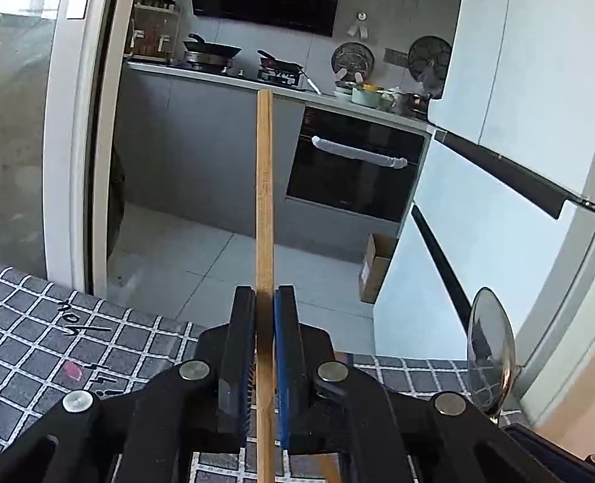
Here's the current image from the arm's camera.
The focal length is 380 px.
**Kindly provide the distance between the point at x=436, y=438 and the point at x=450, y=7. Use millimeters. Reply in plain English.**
Approximately 2421 millimeters.

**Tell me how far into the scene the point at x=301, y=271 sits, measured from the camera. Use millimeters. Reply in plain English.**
The depth is 1773 millimeters.

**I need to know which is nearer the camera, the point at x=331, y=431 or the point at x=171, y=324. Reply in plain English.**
I'd say the point at x=331, y=431.

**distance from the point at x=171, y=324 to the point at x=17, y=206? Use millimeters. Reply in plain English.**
Close to 359 millimeters.

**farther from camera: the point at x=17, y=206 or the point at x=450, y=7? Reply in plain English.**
The point at x=450, y=7 is the farther one.

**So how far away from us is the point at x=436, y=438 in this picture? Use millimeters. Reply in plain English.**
64 millimeters, roughly.

